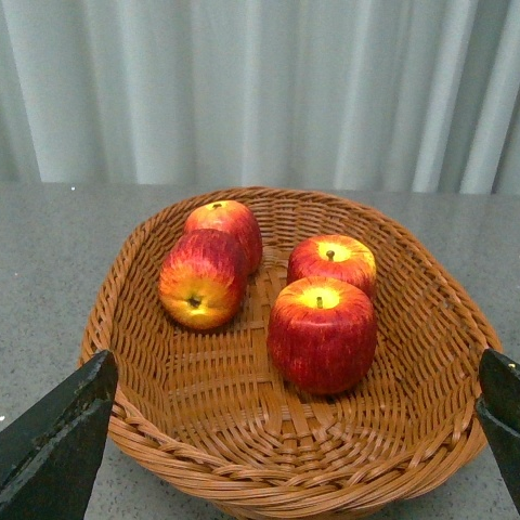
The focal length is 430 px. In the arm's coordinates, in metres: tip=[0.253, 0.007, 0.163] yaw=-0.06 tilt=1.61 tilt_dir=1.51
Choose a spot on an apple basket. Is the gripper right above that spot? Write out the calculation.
Apple basket: at (207, 416)
Going straight down, the gripper lands: below the picture
Error right in the picture ≈ -0.031 m
Error up in the picture ≈ 0.106 m
Picture right, in the arm's axes = (cos(yaw), sin(yaw)) = (cos(-0.06), sin(-0.06)) = (0.998, -0.060)
Picture up, in the arm's axes = (-sin(yaw), cos(yaw)) = (0.060, 0.998)
Move = error right × picture right + error up × picture up = -0.031 × (0.998, -0.060) + 0.106 × (0.060, 0.998) = (-0.025, 0.108) m
Goal = tip + move = (0.253, 0.007) + (-0.025, 0.108) = (0.228, 0.115) m
Distance to move = √((-0.025)² + 0.108²) = 0.111 m
Lined up (within 0.02 m)? 0.111 ≥ 0.02, so no
